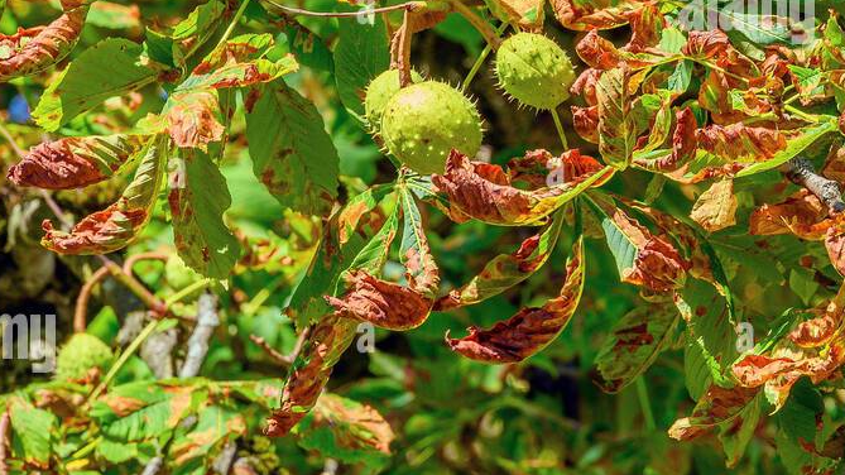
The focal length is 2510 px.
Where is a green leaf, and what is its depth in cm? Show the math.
Position in the image: (292, 150)
Opposite edges: (268, 86), (318, 214)
Apparent size = sqrt((318 - 268)^2 + (214 - 86)^2) = 137 px
Actual size: about 7.5 cm
Distance = focal length * actual size / apparent size = 2510 * 7.5 / 137 = 137.4 cm
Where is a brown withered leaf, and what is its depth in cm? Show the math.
Position in the image: (502, 195)
Opposite edges: (438, 191), (614, 173)
Apparent size = sqrt((614 - 438)^2 + (191 - 173)^2) = 177 px
Actual size: about 8.4 cm
Distance = focal length * actual size / apparent size = 2510 * 8.4 / 177 = 119.1 cm
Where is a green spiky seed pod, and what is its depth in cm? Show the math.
Position in the image: (430, 126)
Opposite edges: (383, 134), (479, 120)
Apparent size = sqrt((479 - 383)^2 + (134 - 120)^2) = 97 px
Actual size: about 4.9 cm
Distance = focal length * actual size / apparent size = 2510 * 4.9 / 97 = 126.8 cm
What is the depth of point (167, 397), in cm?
171.3
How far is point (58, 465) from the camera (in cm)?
166.6
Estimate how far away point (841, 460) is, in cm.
134.8
